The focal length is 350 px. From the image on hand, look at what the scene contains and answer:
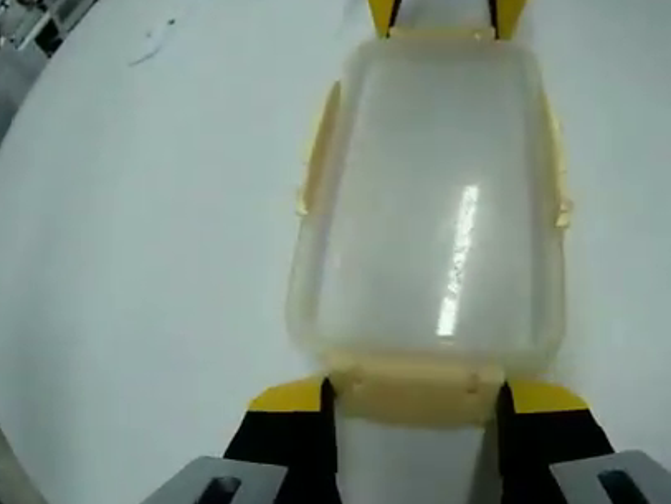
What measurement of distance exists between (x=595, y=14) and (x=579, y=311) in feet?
0.708

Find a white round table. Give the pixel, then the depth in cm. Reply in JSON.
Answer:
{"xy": [128, 248], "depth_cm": 20.0}

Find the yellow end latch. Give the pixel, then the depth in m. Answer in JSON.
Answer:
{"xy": [412, 392], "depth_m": 0.113}

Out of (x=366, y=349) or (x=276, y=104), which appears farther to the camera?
(x=276, y=104)

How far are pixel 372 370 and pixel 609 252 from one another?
110 mm

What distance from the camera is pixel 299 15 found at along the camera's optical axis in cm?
22.7

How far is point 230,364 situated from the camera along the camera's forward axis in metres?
0.155

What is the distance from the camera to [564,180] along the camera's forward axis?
0.130m

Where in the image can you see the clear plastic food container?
(433, 205)

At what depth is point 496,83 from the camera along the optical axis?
155 millimetres

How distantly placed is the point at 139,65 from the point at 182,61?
0.084m

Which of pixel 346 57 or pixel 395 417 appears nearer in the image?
pixel 395 417

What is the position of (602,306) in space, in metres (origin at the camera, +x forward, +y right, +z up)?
(0.111, 0.106, -0.026)

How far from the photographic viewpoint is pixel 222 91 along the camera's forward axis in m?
0.218

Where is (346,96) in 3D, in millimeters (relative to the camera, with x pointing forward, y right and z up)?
(179, 3, 84)

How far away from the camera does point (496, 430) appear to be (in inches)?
4.40

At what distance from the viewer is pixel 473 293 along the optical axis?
12.9 cm

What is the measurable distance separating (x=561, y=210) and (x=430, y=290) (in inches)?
2.60

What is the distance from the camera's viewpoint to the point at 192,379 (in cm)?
15.9

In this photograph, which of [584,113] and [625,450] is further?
[584,113]
